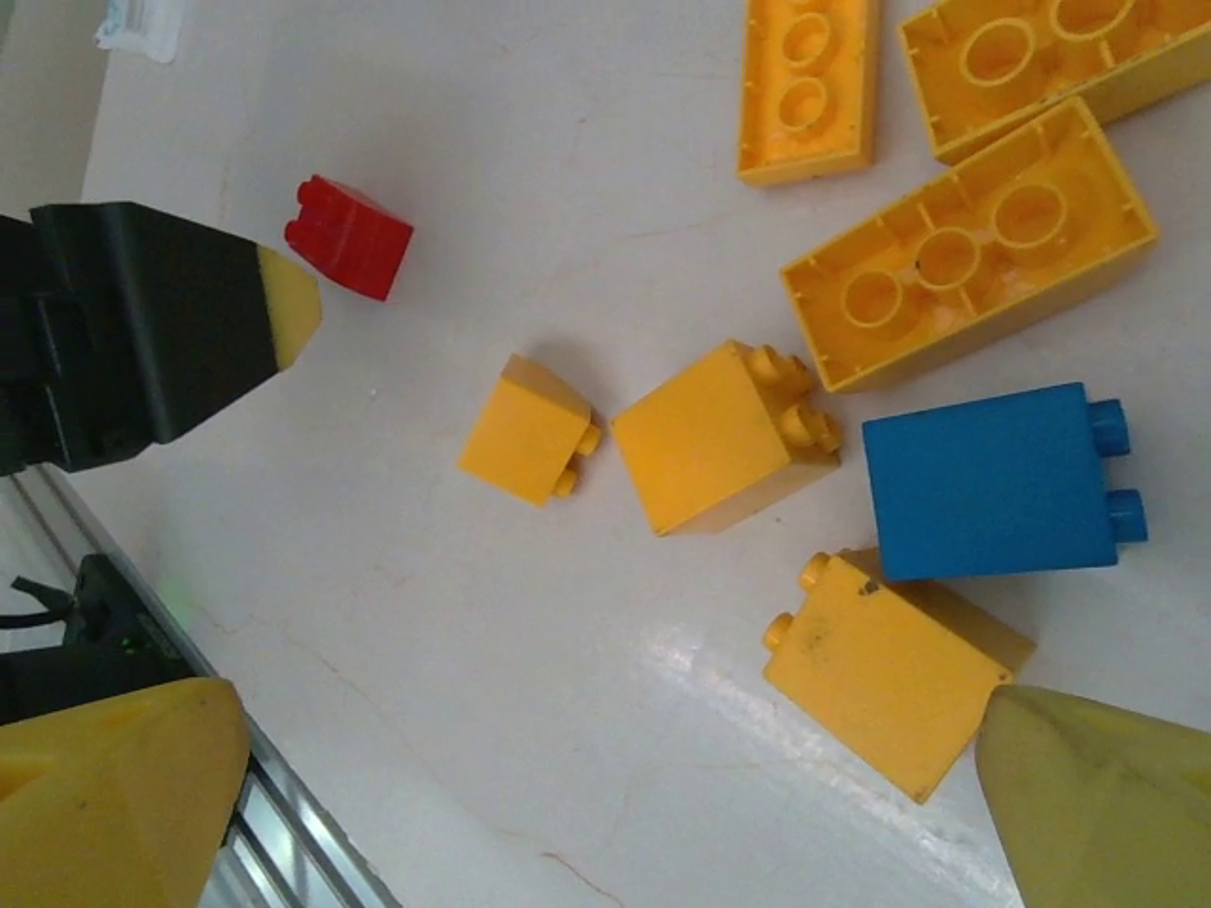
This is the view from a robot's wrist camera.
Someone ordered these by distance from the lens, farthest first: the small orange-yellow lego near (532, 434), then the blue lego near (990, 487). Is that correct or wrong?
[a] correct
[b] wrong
a
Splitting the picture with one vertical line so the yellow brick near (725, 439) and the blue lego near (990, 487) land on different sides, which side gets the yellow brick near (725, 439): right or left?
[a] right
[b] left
b
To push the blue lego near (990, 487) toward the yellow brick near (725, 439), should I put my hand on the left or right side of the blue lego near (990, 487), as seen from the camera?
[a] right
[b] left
a
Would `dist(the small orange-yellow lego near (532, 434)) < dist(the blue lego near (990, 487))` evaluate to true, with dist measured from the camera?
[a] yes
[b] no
b
